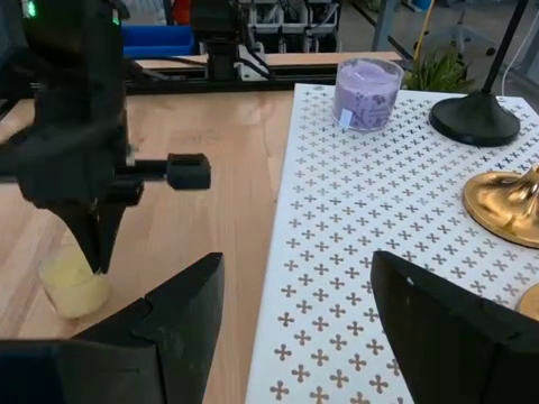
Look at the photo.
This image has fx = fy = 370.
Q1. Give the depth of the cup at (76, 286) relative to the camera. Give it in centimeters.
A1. ~29.9 cm

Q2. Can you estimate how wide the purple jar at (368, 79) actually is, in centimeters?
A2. ~4.7 cm

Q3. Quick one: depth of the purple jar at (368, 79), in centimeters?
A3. ~28.2 cm

